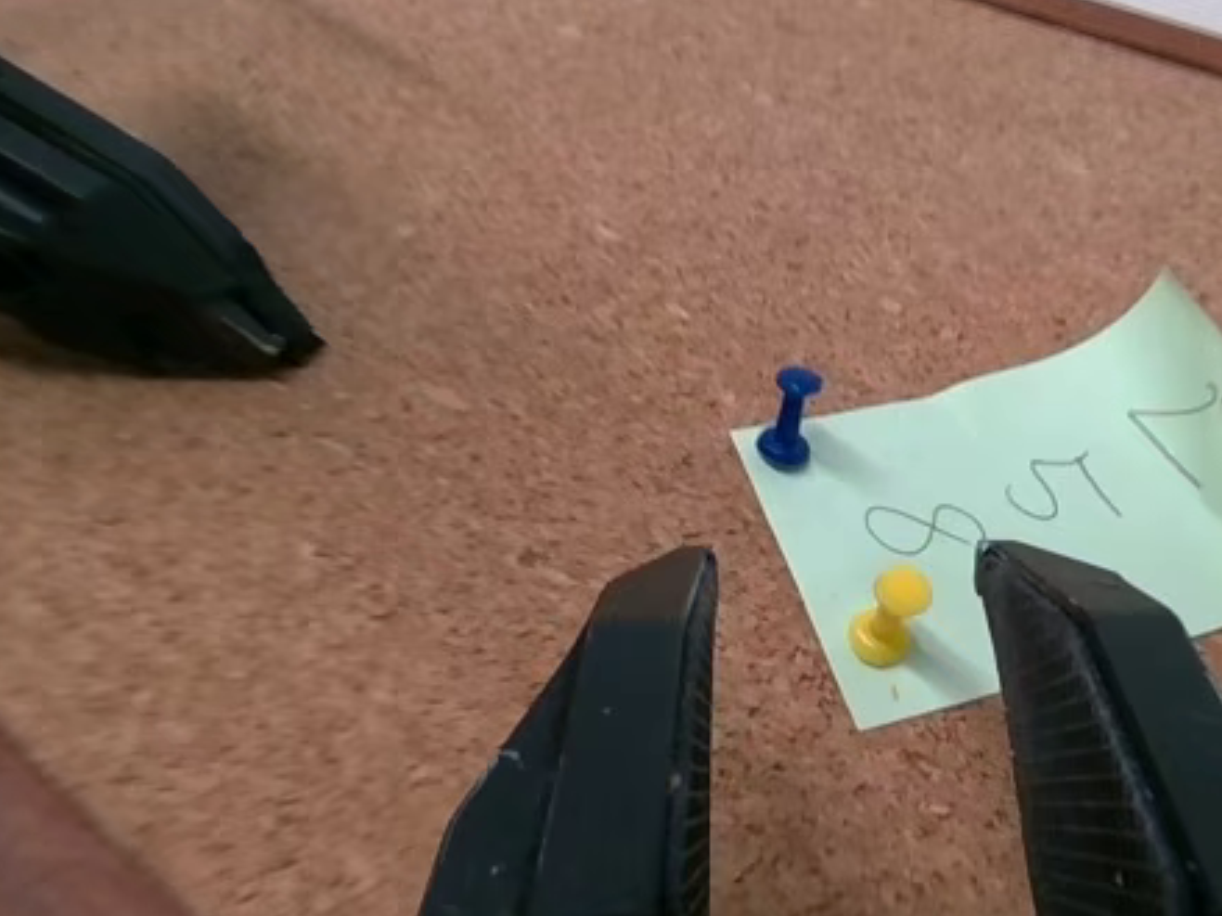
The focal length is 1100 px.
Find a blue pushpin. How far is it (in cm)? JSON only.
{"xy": [786, 419], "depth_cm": 15.0}
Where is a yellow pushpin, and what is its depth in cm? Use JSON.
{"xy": [892, 619], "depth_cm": 13.0}
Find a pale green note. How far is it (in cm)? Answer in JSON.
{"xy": [1050, 513], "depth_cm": 15.1}
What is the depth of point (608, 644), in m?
0.08
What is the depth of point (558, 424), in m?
0.16
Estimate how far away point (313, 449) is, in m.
0.15
